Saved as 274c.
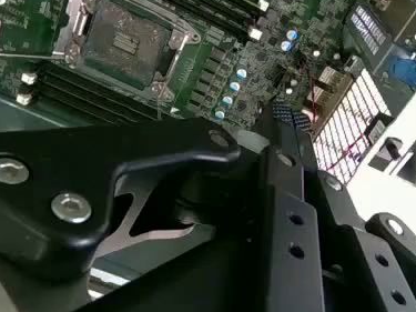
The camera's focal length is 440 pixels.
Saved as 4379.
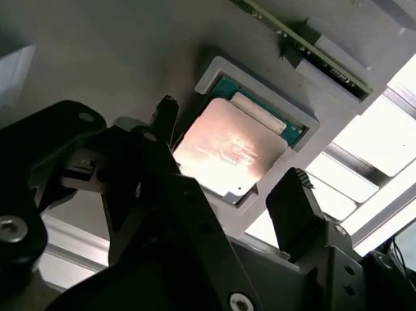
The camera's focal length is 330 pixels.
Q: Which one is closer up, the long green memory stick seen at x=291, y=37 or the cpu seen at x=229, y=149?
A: The long green memory stick
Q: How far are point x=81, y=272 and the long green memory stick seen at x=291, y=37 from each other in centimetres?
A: 20.4 cm
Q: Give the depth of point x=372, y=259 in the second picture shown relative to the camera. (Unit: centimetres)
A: 10.3 cm
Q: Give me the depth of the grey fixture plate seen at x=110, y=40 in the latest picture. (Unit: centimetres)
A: 14.1 cm
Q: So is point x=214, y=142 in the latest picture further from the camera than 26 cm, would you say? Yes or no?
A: No
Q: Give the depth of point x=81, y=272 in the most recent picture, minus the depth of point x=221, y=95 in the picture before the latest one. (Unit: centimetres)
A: -14.1 cm
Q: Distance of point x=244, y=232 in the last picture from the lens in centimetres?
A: 19.7 cm
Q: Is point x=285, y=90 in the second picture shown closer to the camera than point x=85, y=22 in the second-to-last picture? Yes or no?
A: Yes
